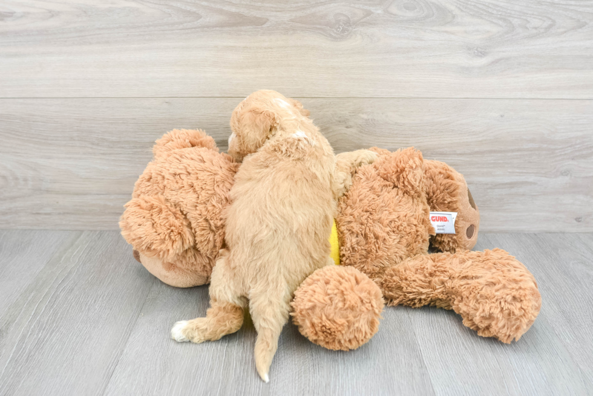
Operator: What is the true 3D distance from the point at column 69, row 41 to the teddy bear seen at column 359, row 235 in mm?
Robot: 435 mm.
Operator: Can you tell how far the puppy seen at column 273, row 221 is from the camera in mm?
Robot: 541 mm.
Operator: does the point at column 150, row 322 sit closer to the lens than the point at column 460, row 106 does
Answer yes or no.
Robot: Yes.
Operator: What's the z-distance of the teddy bear seen at column 359, row 235 from the camera in mm?
Robot: 611 mm.
Operator: Determine whether the point at column 69, row 41 is located at a distance greater than 1000 mm from the camera. Answer yes or no.
Robot: No.
Operator: What's the camera depth reading for the point at column 298, row 33 in mm?
Robot: 647 mm.
